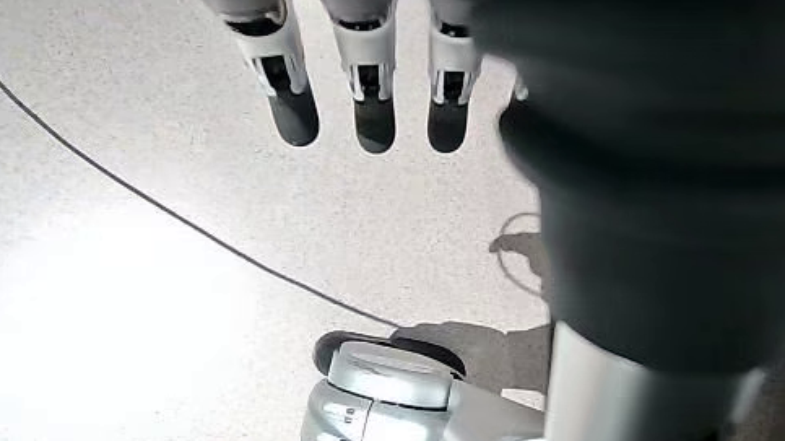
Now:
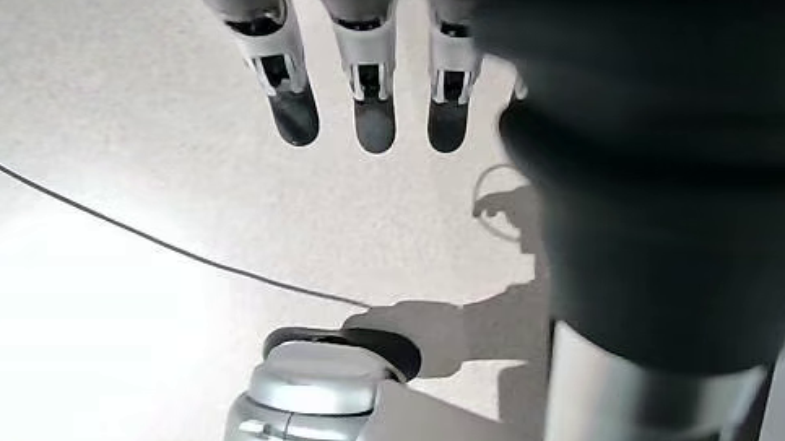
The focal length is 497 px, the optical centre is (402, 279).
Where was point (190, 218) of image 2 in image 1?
[259, 220]
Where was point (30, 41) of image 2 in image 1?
[132, 49]
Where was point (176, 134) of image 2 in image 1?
[254, 141]
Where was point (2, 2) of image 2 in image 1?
[112, 13]
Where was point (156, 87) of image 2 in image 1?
[241, 97]
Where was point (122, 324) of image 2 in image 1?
[186, 315]
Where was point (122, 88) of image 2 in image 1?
[210, 97]
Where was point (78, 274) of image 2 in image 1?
[152, 264]
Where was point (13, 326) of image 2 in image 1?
[87, 308]
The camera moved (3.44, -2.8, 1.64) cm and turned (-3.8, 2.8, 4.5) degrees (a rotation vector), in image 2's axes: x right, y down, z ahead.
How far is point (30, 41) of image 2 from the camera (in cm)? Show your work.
In image 1: (132, 49)
Lens distortion: too large to triangulate
Depth by eye: about 57.0 cm
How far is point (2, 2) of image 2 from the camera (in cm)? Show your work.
In image 1: (112, 13)
Lens distortion: too large to triangulate
Depth by eye: about 56.6 cm
